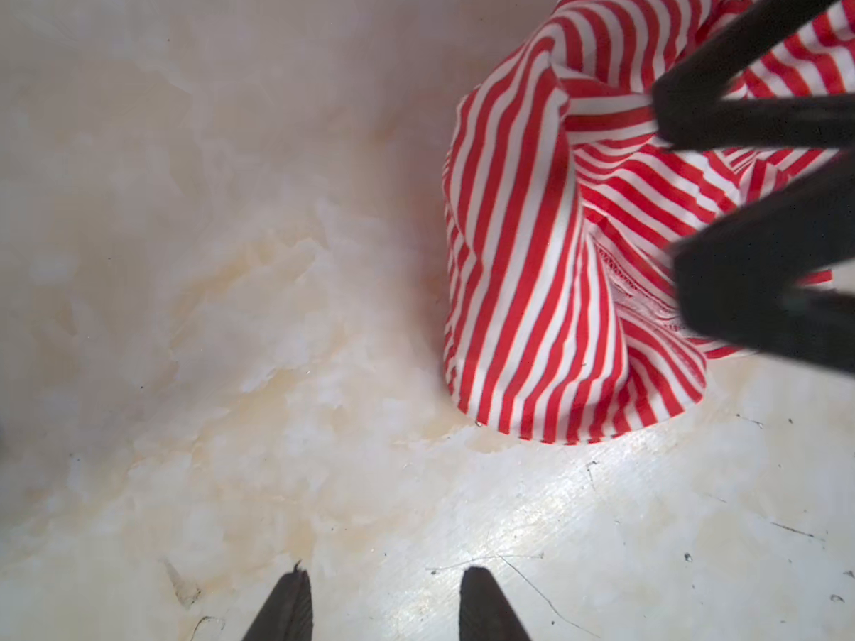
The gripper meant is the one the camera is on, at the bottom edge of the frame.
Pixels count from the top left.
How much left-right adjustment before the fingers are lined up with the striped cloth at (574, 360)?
right by 74 mm
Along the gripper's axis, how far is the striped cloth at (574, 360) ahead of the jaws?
90 mm
